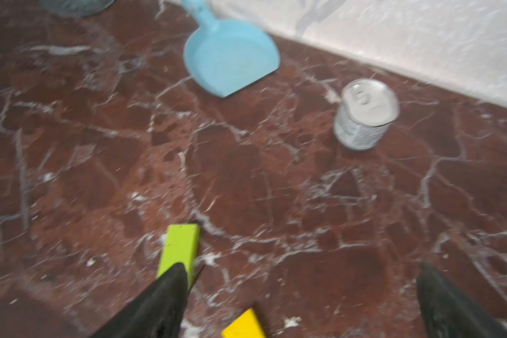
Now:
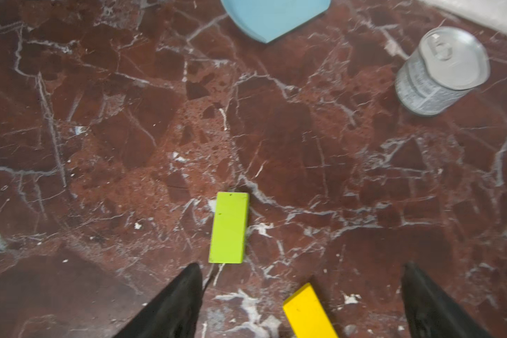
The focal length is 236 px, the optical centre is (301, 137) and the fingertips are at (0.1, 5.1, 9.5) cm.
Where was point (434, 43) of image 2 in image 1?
[355, 91]
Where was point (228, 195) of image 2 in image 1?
[178, 228]
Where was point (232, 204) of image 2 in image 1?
[181, 236]
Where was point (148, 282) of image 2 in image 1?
[93, 317]
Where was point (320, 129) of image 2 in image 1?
[268, 166]
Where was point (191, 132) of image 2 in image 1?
[151, 174]
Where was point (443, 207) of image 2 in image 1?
[377, 229]
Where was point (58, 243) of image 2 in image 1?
[9, 284]
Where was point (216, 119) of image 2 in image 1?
[175, 161]
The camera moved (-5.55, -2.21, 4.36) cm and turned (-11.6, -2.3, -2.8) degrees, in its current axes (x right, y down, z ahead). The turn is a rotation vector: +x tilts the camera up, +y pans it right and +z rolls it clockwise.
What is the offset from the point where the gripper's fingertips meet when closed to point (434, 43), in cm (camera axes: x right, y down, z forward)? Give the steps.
Match in image 1: (355, 91)
Lens distortion: small
With the camera's turn undone = (355, 91) rotated by (11.6, 2.3, 2.8) degrees = (372, 41)
Disparity in x = 372 - 434 = -62 px
Pixels from centre = 372 - 301 = 71 px
Depth = (focal length * move right - pixels from centre * move ahead) / disparity = (236 * (-5.55) - 71 * 4.36) / (-62) = (-1309.8 - 309.56) / (-62) = -1619.36 / (-62) = 26.1 cm
Right of the camera ~ 14.8 cm
Down from the camera ~ -9.7 cm
Offset = (right, down, depth) - fingertips = (14.8, -9.7, 26.1) - (0.1, 5.1, 9.5) = (14.7, -14.8, 16.6) cm
Between the fingers? no
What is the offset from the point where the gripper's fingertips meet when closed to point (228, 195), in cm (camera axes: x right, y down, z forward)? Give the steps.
Match in image 1: (178, 228)
Lens distortion: small
With the camera's turn undone = (178, 228) rotated by (11.6, 2.3, 2.8) degrees = (193, 170)
Disparity in x = 193 - 228 = -35 px
Pixels from centre = 193 - 301 = -108 px
Depth = (focal length * move right - pixels from centre * move ahead) / disparity = (236 * (-5.55) - (-108) * 4.36) / (-35) = (-1309.8 - (-470.88)) / (-35) = -838.92 / (-35) = 24.0 cm
Right of the camera ~ -7.3 cm
Down from the camera ~ 5.5 cm
Offset = (right, down, depth) - fingertips = (-7.3, 5.5, 24.0) - (0.1, 5.1, 9.5) = (-7.4, 0.4, 14.5) cm
Between the fingers? no
